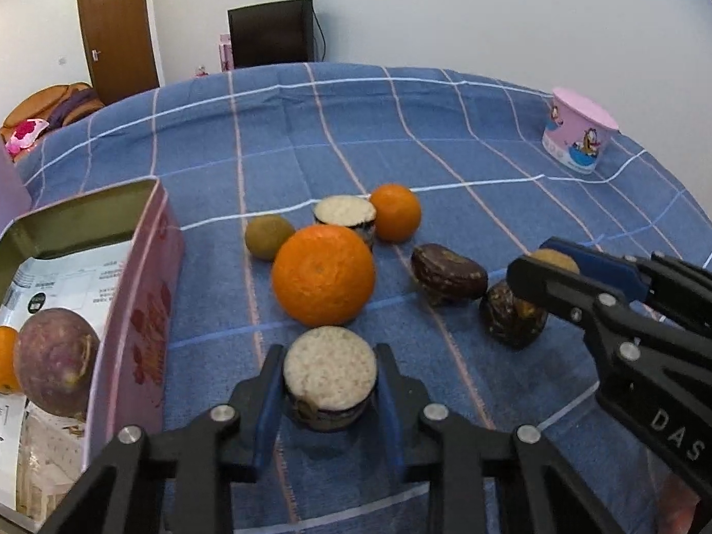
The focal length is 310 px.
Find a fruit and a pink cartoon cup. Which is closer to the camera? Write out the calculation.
Fruit: pixel (325, 267), depth: about 12.9 cm
Pink cartoon cup: pixel (578, 128), depth: about 25.4 cm
Compare the depths: 12.9 < 25.4
Closer: fruit
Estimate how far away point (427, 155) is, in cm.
27.1
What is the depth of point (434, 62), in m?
0.987
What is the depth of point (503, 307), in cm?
13.3
